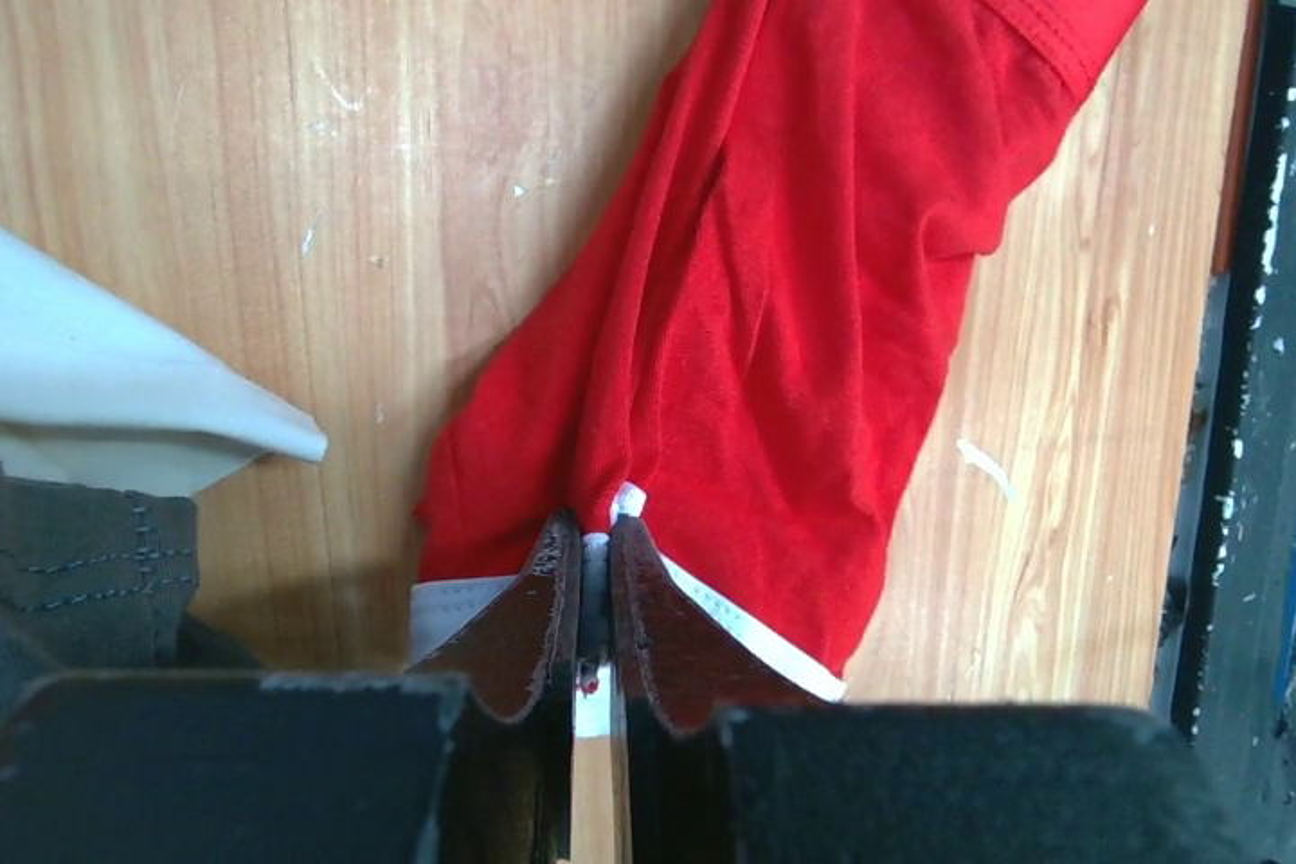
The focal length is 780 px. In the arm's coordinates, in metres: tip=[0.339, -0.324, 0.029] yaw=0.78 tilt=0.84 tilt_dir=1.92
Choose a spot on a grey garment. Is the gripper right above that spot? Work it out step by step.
Grey garment: at (9, 580)
Spot straight below the gripper: (560, 509)
Gap right in the picture ≈ -0.086 m
Gap up in the picture ≈ 0.010 m, ignoring height (the point only appears below the landing spot because of the viewpoint)
Picture right, in the arm's axes = (cos(yaw), sin(yaw)) = (cos(0.78), sin(0.78)) = (0.711, 0.703)
Picture up, in the arm's axes = (-sin(yaw), cos(yaw)) = (-0.703, 0.711)
Move = gap right × picture right + gap up × picture up = -0.086 × (0.711, 0.703) + 0.010 × (-0.703, 0.711) = (-0.068, -0.053) m
New position = tip + move = (0.339, -0.324) + (-0.068, -0.053) = (0.271, -0.377) m
Length of the move = √((-0.068)² + (-0.053)²) = 0.086 m
Lined up (within 0.02 m)? 0.086 ≥ 0.02, so no
